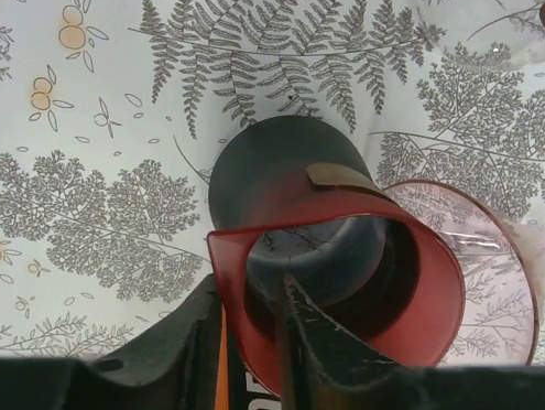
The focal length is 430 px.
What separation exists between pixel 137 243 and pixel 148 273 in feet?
0.070

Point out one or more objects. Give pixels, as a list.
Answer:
- clear pink dripper [494,292]

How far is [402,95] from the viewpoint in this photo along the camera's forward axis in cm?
24.4

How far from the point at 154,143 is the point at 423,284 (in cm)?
15.7

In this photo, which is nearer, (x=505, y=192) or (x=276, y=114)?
(x=276, y=114)

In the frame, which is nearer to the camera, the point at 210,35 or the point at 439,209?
the point at 210,35

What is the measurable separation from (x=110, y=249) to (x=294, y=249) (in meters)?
0.110

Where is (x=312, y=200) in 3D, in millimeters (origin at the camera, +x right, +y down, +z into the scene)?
(12, -1, 133)

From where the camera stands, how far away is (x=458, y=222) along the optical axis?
27.4 cm

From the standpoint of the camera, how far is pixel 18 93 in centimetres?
21.9

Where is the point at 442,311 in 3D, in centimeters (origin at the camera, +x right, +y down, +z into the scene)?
(5.6, 3.5, 14.2)

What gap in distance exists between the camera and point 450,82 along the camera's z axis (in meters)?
0.245

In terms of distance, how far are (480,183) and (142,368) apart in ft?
0.824

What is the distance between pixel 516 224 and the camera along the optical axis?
0.918 ft

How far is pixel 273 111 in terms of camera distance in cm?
23.8

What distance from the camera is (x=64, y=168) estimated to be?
23.4cm

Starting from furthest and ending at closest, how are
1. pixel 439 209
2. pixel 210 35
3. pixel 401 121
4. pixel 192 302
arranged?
pixel 439 209, pixel 401 121, pixel 210 35, pixel 192 302

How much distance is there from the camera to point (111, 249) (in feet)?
0.829
